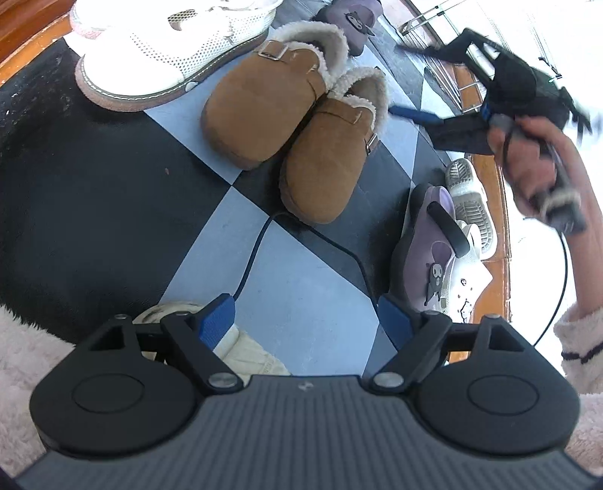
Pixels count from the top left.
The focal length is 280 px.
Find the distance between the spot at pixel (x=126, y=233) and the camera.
7.8 in
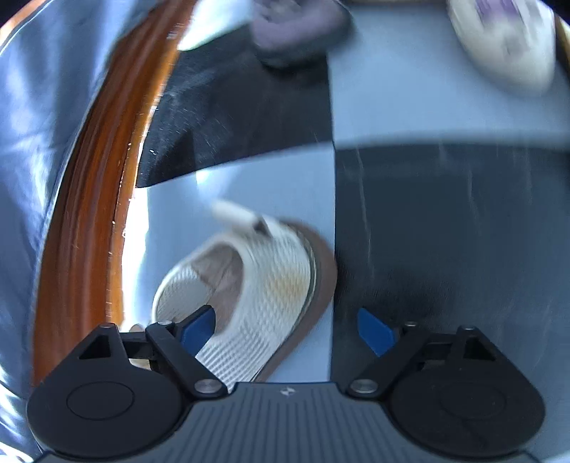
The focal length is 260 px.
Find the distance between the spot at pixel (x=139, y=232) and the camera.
11.6 in
